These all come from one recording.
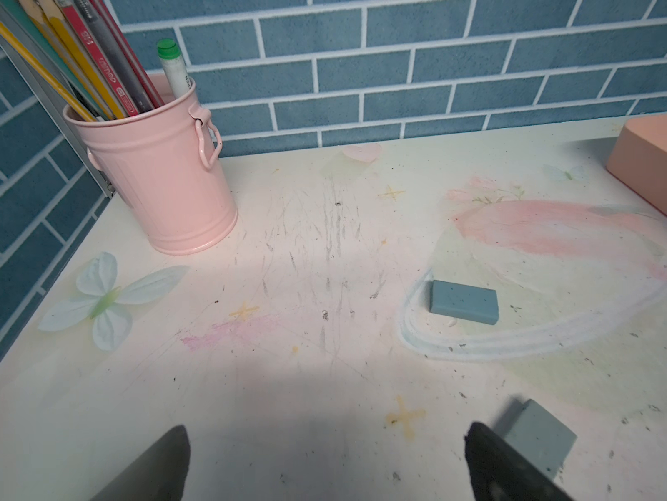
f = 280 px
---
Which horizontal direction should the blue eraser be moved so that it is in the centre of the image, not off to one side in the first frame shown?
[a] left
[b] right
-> [a] left
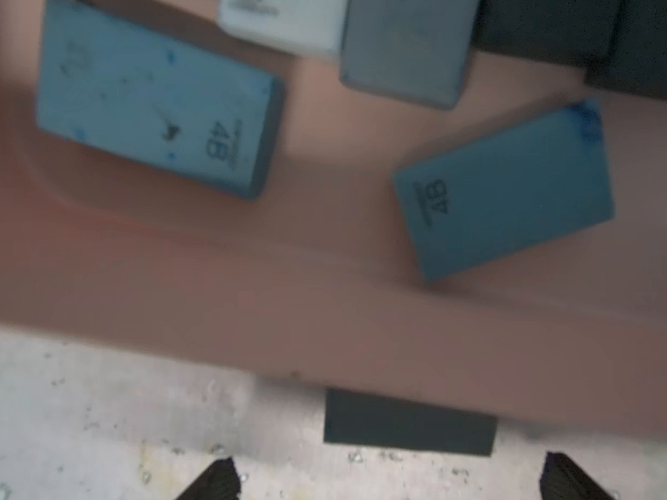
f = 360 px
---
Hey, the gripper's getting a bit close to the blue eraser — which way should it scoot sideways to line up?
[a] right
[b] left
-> [b] left
